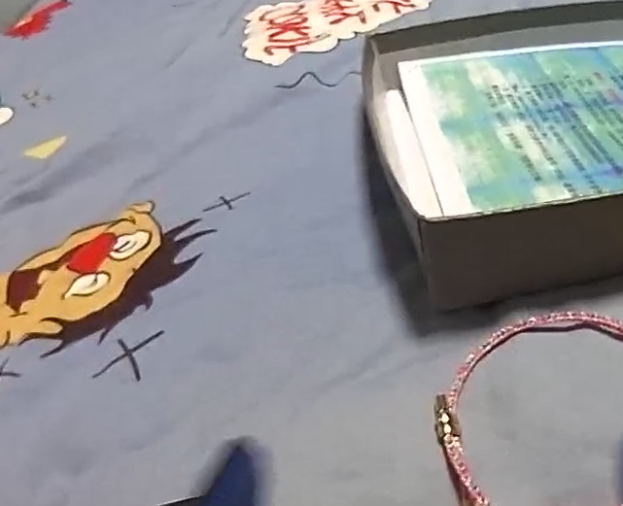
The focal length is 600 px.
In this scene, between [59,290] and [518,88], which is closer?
[59,290]

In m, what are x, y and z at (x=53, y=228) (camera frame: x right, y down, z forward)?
(-0.133, -0.014, 0.288)

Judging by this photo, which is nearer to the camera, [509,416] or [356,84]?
[509,416]

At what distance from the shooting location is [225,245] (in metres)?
0.24

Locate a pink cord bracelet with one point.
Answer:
[523, 374]

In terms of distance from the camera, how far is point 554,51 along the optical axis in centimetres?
31.4

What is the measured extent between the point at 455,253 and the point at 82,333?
13.5 cm

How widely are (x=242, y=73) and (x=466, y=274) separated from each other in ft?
0.84

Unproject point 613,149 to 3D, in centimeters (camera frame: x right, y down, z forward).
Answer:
(13.1, -4.8, 23.8)

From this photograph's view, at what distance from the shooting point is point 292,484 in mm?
150

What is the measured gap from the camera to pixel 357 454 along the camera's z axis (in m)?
0.16

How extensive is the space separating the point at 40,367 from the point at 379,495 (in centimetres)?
12.7

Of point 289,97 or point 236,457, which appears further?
point 289,97

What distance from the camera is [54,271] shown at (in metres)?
0.26

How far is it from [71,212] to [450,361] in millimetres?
214

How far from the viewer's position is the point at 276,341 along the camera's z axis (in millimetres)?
190

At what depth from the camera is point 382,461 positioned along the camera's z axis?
0.501 ft

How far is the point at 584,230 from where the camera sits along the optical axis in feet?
0.54
